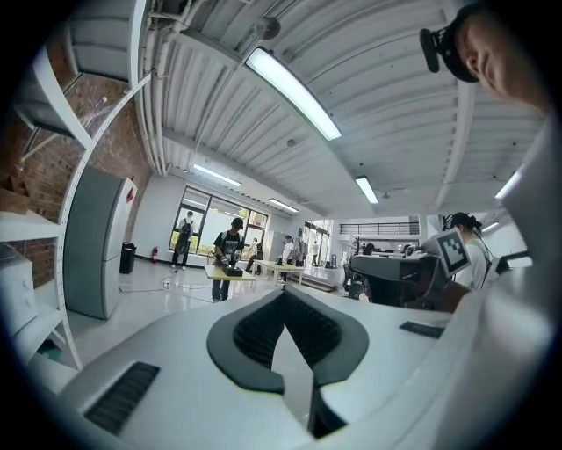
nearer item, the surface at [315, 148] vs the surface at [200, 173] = surface at [315, 148]
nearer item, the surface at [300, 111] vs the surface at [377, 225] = surface at [300, 111]
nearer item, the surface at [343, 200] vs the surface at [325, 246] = surface at [343, 200]
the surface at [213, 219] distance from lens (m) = 4.24
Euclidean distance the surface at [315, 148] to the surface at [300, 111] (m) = 0.95
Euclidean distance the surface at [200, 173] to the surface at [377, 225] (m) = 6.37
